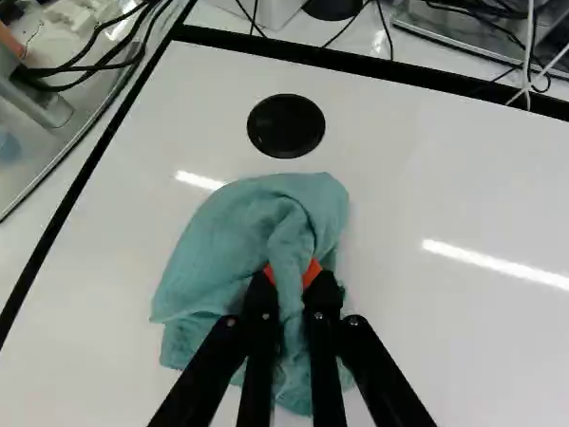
(1) Is the spot at (483, 85) farther from the camera than the spot at (70, 220), or is it the other way around?
Solution: The spot at (483, 85)
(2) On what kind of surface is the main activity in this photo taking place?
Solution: It is taking place on a smooth, glossy white surface with black edging.
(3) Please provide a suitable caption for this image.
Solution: A black robotic gripper with orange tips grasps a teal cloth, with cables visible in the background.
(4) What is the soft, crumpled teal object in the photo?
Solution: It is a piece of cloth.
